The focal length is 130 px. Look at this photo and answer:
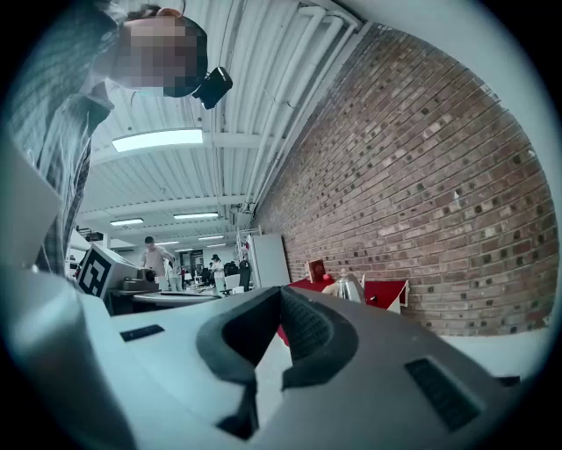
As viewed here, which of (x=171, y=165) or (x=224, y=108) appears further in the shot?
(x=171, y=165)

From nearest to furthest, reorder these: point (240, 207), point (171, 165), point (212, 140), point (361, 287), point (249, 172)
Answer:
1. point (361, 287)
2. point (212, 140)
3. point (171, 165)
4. point (249, 172)
5. point (240, 207)

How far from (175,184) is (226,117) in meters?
1.836

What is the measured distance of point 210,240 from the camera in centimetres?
430.3

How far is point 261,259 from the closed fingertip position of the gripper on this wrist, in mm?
1984

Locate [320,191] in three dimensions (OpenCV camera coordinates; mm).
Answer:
(412, -336, 1327)

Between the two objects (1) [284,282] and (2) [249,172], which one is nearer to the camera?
(1) [284,282]

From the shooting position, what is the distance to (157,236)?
3792 mm

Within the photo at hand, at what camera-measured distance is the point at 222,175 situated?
250.5 centimetres

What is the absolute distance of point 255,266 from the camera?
1.944 m

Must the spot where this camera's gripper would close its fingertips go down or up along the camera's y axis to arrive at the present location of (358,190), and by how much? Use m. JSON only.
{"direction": "up", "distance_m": 0.308}

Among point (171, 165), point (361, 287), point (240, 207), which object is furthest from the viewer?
point (240, 207)

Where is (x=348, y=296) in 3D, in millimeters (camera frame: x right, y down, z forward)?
(289, 312, 489)

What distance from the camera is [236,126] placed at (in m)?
1.567

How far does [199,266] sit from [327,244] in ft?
14.543

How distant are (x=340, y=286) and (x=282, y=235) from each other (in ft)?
5.976

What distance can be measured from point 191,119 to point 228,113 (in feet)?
1.583

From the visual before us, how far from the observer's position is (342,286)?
1.695 ft

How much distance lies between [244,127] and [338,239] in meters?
1.911

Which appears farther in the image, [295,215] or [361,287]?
[295,215]

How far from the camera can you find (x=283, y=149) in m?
1.703

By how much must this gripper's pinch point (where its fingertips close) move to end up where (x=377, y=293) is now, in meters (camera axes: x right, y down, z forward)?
(0.593, 0.374, 0.537)

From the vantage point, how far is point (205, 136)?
4.560ft

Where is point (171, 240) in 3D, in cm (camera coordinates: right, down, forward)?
(-384.7, 59.8, 391.7)

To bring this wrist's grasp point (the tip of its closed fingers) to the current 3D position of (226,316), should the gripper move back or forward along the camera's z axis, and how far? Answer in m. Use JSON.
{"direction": "back", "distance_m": 0.054}

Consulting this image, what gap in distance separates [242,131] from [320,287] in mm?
2218

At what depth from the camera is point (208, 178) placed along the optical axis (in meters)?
2.477
